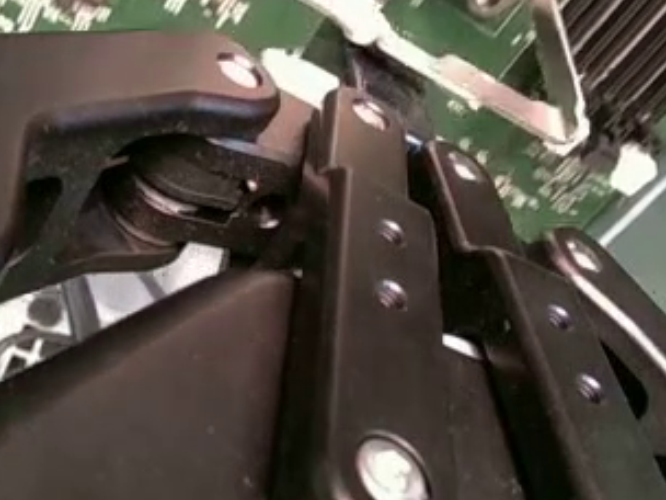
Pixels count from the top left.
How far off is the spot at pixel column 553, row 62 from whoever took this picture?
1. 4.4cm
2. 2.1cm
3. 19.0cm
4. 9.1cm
3
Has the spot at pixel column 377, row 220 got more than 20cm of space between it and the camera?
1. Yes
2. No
2
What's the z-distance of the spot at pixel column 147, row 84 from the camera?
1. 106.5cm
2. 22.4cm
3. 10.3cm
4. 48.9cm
3
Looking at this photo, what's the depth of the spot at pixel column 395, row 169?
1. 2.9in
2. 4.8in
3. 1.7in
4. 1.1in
2
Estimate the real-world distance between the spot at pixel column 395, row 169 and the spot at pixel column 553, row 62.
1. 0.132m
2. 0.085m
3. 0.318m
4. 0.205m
2
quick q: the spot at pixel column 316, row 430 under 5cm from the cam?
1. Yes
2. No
2
